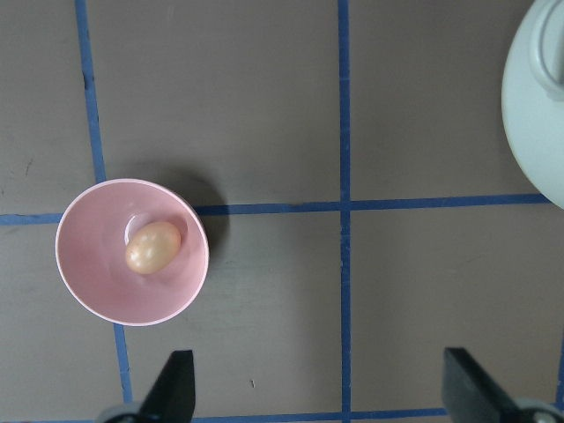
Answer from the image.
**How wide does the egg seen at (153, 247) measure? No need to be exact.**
About 6 centimetres, judging by the image.

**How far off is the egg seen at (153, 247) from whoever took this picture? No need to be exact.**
Roughly 39 centimetres from the viewpoint.

